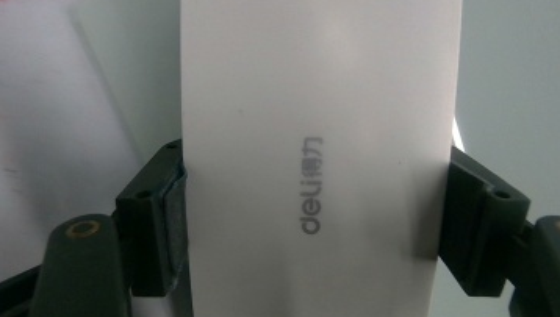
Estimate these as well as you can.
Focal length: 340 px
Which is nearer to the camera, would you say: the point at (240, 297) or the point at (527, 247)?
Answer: the point at (527, 247)
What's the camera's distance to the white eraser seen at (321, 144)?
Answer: 8.1 centimetres
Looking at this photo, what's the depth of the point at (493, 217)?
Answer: 7.0 centimetres
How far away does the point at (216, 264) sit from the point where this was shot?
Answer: 8.8 centimetres
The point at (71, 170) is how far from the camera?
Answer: 9.9 centimetres
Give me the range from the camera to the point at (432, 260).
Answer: 8.6 centimetres
